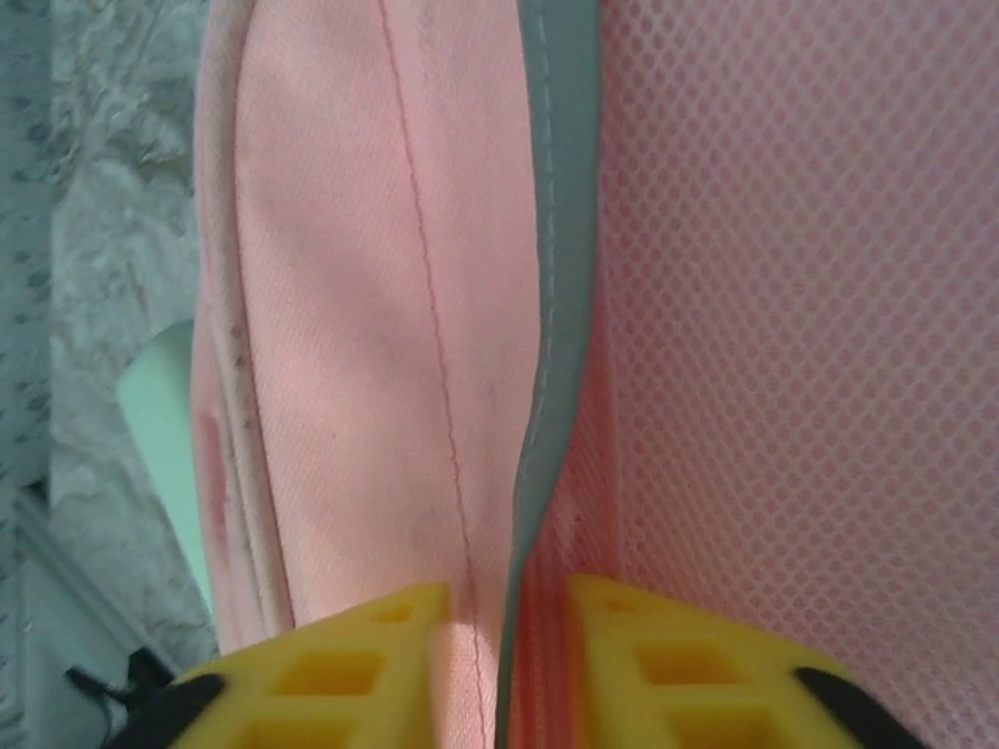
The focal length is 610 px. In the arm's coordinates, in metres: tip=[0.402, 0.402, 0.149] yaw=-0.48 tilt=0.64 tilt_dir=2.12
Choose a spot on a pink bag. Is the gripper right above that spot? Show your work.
Pink bag: at (778, 464)
Where the gripper would land: (508, 605)
Gap right in the picture: about 0.035 m
Gap up in the picture: about 0.023 m
Picture right, in the arm's axes = (cos(yaw), sin(yaw)) = (cos(-0.48), sin(-0.48)) = (0.887, -0.462)
Picture up, in the arm's axes = (-sin(yaw), cos(yaw)) = (0.462, 0.887)
Move = gap right * picture right + gap up * picture up = 0.035 * (0.887, -0.462) + 0.023 * (0.462, 0.887) = (0.042, 0.004) m
New position = tip + move = (0.402, 0.402) + (0.042, 0.004) = (0.444, 0.406) m
Distance to move = sqrt(0.042^2 + 0.004^2) = 0.042 m
Lined up (within 0.02 m)? 0.042 >= 0.02, so no
